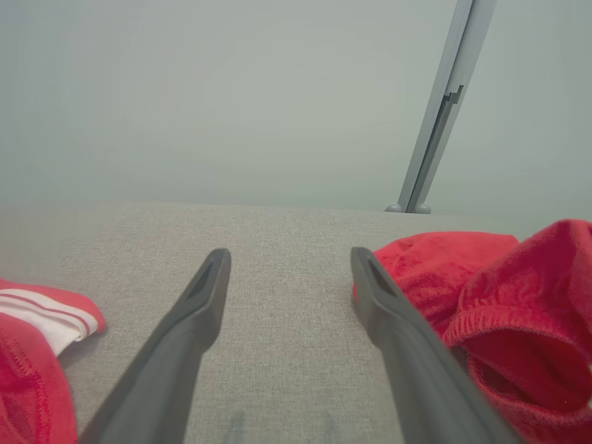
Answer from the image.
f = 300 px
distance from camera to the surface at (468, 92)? About 61.1 cm
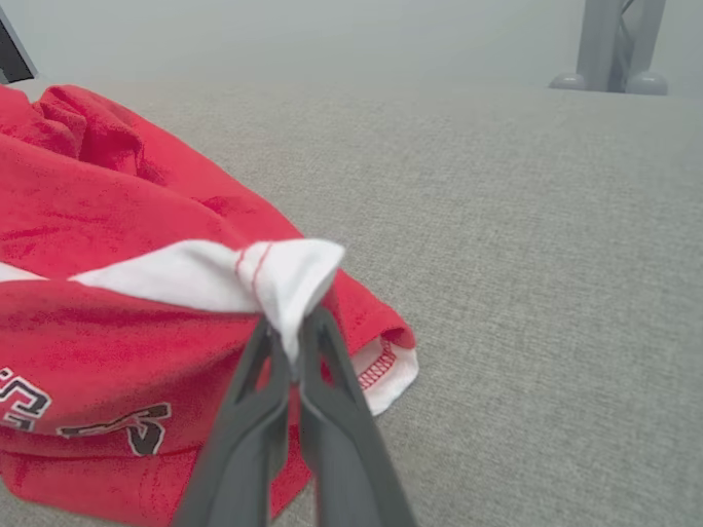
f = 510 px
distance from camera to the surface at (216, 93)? About 41.1 cm
